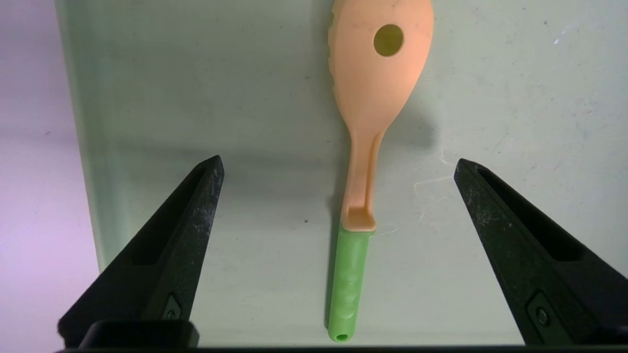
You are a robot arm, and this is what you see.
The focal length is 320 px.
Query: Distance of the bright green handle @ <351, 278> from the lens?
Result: About 6.1 in
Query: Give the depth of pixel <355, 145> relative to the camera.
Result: About 5.0 in
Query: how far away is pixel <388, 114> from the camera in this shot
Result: About 4.8 in
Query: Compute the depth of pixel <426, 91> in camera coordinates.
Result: About 5.2 in
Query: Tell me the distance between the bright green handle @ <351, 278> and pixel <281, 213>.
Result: About 1.9 in
